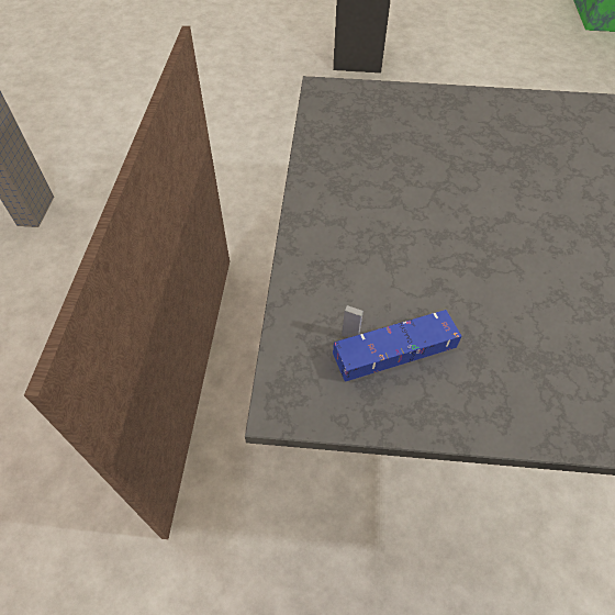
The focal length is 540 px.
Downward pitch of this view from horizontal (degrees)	55 degrees
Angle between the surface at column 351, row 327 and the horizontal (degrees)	90 degrees
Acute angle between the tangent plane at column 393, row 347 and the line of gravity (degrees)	90 degrees
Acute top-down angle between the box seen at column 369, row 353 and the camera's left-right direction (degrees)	19 degrees
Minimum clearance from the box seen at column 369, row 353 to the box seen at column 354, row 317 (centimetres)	1.0 centimetres
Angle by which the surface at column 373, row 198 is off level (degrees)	0 degrees
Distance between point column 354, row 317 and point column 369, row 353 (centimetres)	6.2 centimetres
